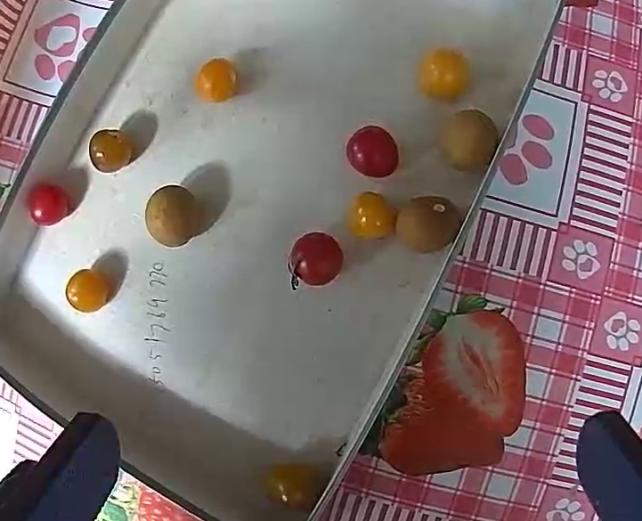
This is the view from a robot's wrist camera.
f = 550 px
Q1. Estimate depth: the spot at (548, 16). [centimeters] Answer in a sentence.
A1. The estimated depth of the spot at (548, 16) from the camera is 23.1 centimeters.

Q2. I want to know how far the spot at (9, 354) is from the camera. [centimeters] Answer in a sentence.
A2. The spot at (9, 354) sits 26.2 centimeters from the camera.

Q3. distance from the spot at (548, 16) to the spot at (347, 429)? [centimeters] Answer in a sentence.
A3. The actual distance between the spot at (548, 16) and the spot at (347, 429) is close to 22.1 centimeters.

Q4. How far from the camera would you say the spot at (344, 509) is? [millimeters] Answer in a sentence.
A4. The range from the camera to the spot at (344, 509) is 245 millimeters.

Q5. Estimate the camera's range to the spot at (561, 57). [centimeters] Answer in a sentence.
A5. The camera sees the spot at (561, 57) at a depth of 25.3 centimeters.

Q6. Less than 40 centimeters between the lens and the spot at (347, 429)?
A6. yes

